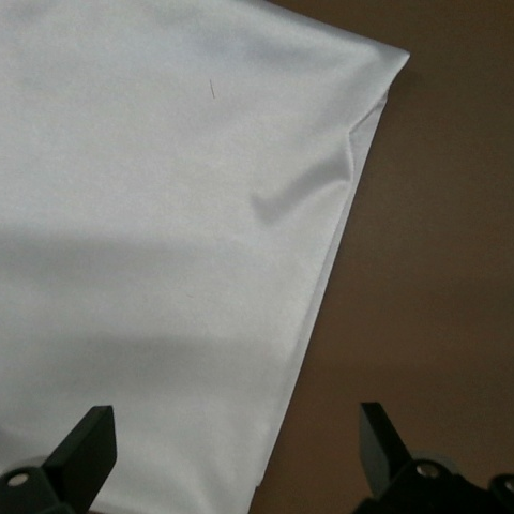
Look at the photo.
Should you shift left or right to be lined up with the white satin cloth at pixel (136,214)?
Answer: Pretty sure it's left.
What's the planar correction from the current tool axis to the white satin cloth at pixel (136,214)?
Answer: Move 7.0 centimeters to the left and 7.6 centimeters up.
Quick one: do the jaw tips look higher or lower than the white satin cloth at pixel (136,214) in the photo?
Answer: In the photo, the jaw tips appear lower than the white satin cloth at pixel (136,214).
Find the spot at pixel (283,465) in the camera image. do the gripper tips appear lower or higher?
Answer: The gripper tips are higher in the camera image.
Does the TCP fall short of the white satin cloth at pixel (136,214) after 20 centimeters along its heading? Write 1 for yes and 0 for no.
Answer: 0
